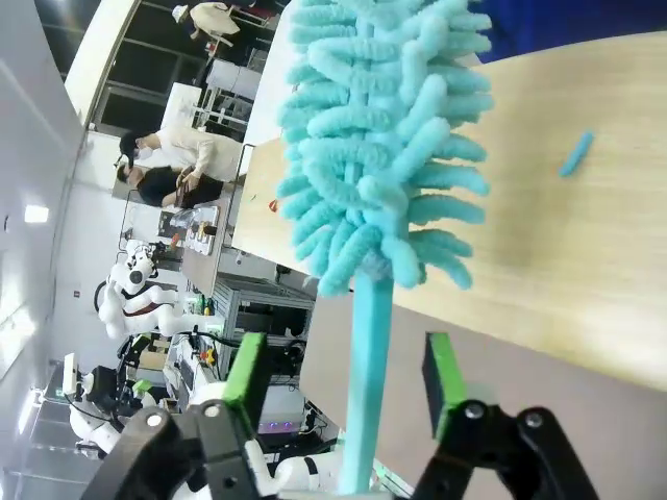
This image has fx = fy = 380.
How far does the camera sit from the spot at [273, 259]?
a: 1.4 meters
b: 0.9 meters
c: 0.5 meters
d: 0.3 meters
-> c
Give the depth of the spot at [125, 274] relative to the camera.
a: 0.8 meters
b: 0.2 meters
c: 0.4 meters
d: 1.7 meters
-> d
Estimate depth: the spot at [610, 467].
a: 0.7 meters
b: 0.4 meters
c: 0.2 meters
-> b
Work out how far the spot at [64, 467] is from the camera's viewpoint.
a: 6.5 meters
b: 9.8 meters
c: 2.9 meters
d: 4.3 meters
-> c
